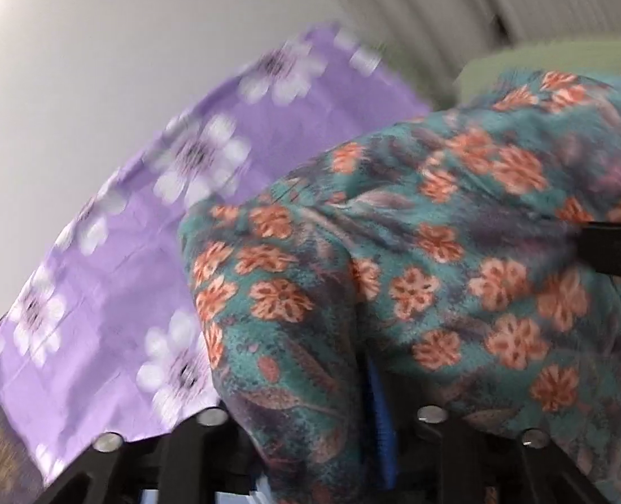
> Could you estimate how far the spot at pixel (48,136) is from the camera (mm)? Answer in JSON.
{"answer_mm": 711}
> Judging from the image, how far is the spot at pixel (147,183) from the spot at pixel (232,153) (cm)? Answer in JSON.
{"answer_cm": 21.8}
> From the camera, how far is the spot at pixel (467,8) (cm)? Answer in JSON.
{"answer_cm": 70.8}
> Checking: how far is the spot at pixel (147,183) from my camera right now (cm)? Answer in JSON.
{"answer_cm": 75.2}
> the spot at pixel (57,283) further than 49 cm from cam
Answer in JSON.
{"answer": true}
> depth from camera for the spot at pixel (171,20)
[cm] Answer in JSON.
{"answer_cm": 79.9}
